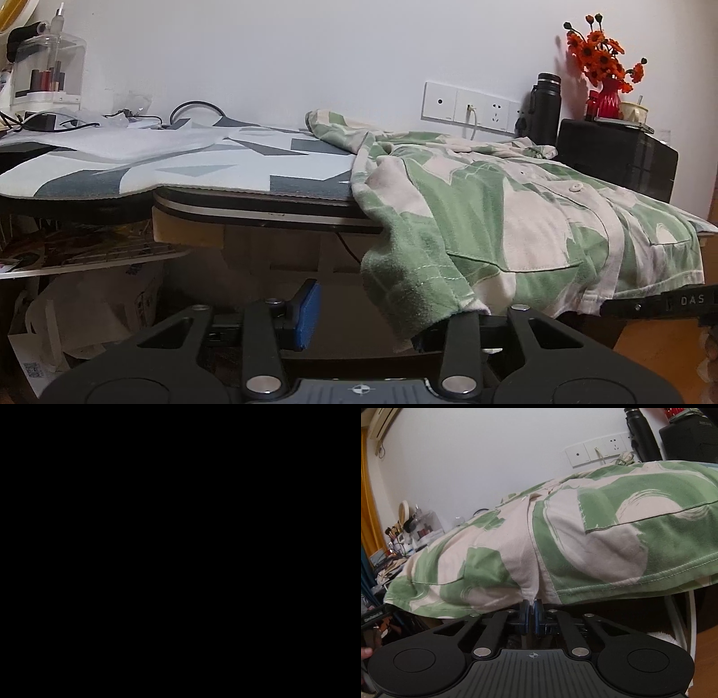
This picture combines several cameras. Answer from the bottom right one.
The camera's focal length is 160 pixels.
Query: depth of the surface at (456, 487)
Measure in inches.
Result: 33.5
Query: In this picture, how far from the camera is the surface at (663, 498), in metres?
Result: 0.095
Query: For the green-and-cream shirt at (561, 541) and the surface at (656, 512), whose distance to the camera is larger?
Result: green-and-cream shirt at (561, 541)
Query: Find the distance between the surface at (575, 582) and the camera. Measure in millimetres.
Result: 152
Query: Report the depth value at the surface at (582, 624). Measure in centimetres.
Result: 8.3
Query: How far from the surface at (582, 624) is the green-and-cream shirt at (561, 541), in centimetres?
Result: 8.0
